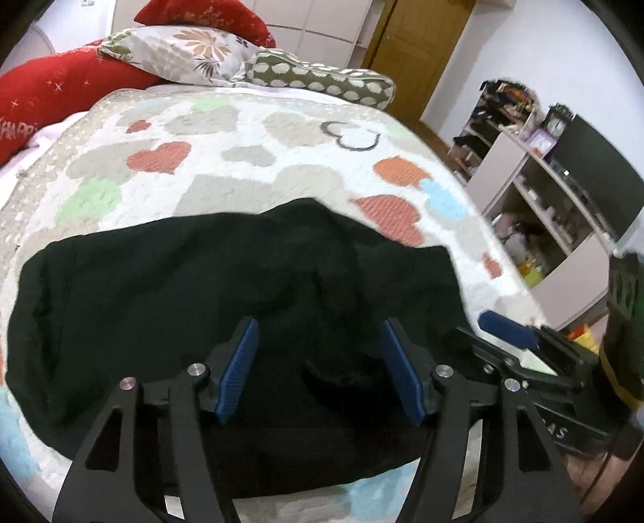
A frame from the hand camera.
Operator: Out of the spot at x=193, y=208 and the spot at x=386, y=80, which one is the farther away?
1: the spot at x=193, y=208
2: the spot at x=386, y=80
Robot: 2: the spot at x=386, y=80
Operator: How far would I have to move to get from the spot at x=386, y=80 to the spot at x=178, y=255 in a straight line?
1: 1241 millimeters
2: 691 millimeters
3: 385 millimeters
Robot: 2: 691 millimeters
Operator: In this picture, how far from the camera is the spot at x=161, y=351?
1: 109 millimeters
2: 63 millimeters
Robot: 1: 109 millimeters
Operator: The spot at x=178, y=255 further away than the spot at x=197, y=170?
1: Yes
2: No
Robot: 2: No
